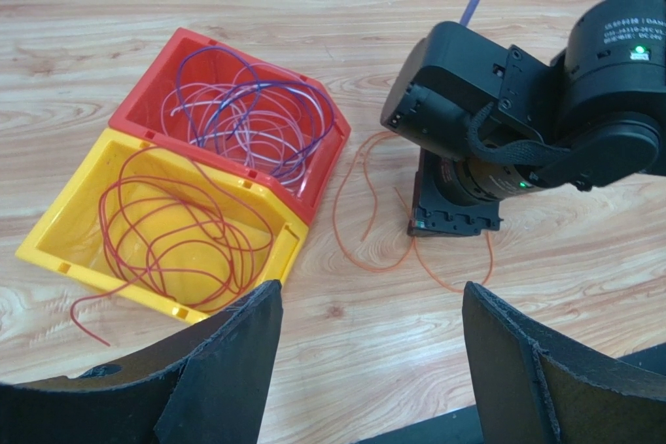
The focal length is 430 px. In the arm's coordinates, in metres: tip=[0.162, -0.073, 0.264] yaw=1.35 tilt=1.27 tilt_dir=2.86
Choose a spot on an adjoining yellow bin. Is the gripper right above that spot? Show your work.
Adjoining yellow bin: pixel (61, 246)
Spot straight below the gripper: (318, 365)
Offset right in the image ≈ -0.204 m
Offset up in the image ≈ 0.074 m
Image right, in the arm's axes = (cos(yaw), sin(yaw)) = (cos(1.35), sin(1.35)) = (0.219, 0.976)
Image up, in the arm's axes = (-sin(yaw), cos(yaw)) = (-0.976, 0.219)
Move = offset right * image right + offset up * image up = -0.204 * (0.219, 0.976) + 0.074 * (-0.976, 0.219) = (-0.117, -0.183) m
Target = tip + move = (0.162, -0.073) + (-0.117, -0.183) = (0.045, -0.256) m
Length of the move = sqrt((-0.117)^2 + (-0.183)^2) = 0.217 m
Lined up (within 0.02 m)? 0.217 >= 0.02, so no
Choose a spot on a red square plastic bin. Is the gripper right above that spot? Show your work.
Red square plastic bin: pixel (146, 118)
Spot straight below the gripper: (318, 365)
Offset right in the image ≈ -0.170 m
Offset up in the image ≈ 0.199 m
Image right, in the arm's axes = (cos(yaw), sin(yaw)) = (cos(1.35), sin(1.35)) = (0.219, 0.976)
Image up, in the arm's axes = (-sin(yaw), cos(yaw)) = (-0.976, 0.219)
Move = offset right * image right + offset up * image up = -0.170 * (0.219, 0.976) + 0.199 * (-0.976, 0.219) = (-0.231, -0.122) m
Target = tip + move = (0.162, -0.073) + (-0.231, -0.122) = (-0.069, -0.195) m
Length of the move = sqrt((-0.231)^2 + (-0.122)^2) = 0.261 m
Lined up (within 0.02 m)? 0.261 >= 0.02, so no
